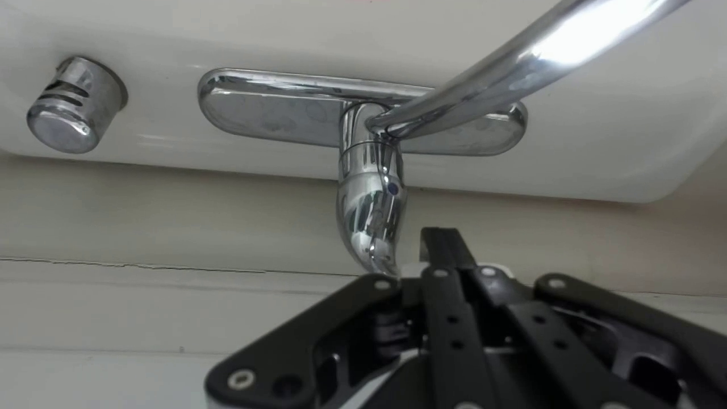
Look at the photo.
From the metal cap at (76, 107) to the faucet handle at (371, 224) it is 0.21m.
